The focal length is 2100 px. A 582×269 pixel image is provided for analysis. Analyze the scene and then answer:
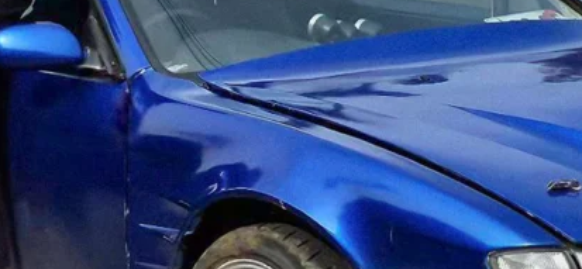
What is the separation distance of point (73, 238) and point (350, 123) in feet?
3.22

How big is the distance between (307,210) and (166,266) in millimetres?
621

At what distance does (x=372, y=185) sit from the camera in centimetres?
457

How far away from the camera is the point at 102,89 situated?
214 inches

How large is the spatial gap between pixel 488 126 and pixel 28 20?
65.2 inches

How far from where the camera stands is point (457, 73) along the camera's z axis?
5.38 metres

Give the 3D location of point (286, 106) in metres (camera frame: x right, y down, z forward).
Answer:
(-0.01, -0.07, 5.02)

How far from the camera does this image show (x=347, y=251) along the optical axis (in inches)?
180

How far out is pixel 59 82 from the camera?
18.2ft

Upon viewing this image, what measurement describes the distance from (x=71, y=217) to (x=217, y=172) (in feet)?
2.12

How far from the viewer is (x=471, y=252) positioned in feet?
14.3

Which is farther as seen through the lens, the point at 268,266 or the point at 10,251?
the point at 10,251

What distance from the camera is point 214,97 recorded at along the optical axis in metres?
5.18

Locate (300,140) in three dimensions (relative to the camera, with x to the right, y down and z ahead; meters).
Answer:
(0.02, 0.01, 4.79)

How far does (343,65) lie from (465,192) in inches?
42.6

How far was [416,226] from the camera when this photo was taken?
445cm

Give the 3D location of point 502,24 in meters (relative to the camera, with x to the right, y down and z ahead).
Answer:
(0.59, -0.31, 5.87)

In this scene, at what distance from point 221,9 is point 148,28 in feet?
0.72

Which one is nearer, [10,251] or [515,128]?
[515,128]

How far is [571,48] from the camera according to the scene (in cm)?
579
